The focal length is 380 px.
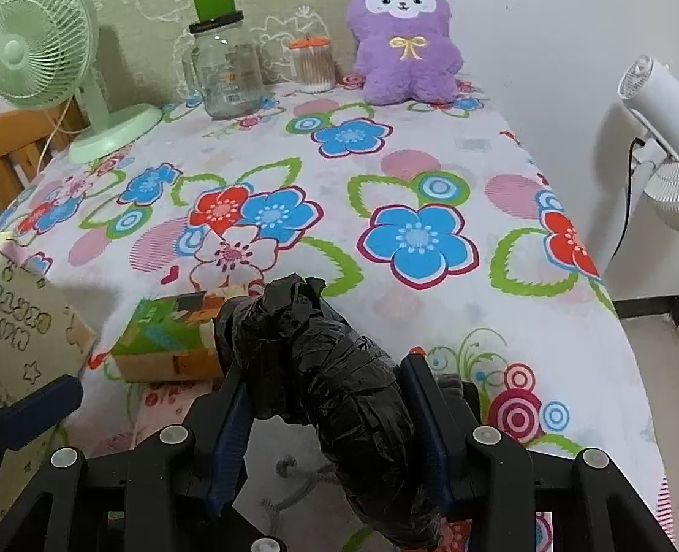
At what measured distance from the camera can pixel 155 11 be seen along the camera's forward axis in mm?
453

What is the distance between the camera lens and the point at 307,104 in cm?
45.6

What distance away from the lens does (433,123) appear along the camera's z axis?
38.3 cm

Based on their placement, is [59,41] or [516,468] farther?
[59,41]

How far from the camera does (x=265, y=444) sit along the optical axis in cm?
16.6

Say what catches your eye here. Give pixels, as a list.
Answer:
- cord (308, 482)

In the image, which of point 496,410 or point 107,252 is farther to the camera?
point 107,252

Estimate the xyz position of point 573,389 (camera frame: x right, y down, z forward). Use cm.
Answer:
(12.2, 6.0, 16.3)

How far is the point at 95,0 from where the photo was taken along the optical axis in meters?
0.419

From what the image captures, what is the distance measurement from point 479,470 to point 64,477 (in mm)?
89

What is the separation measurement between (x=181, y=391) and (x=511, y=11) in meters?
0.639

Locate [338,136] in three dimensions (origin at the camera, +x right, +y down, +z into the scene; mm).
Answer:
(0, -146, 379)

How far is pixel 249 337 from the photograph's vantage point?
0.329 feet

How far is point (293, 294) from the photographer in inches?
4.11

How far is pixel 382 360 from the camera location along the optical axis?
0.325ft

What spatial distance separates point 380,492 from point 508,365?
12.3cm

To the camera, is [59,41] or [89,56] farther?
[89,56]

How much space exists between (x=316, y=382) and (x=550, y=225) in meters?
0.238
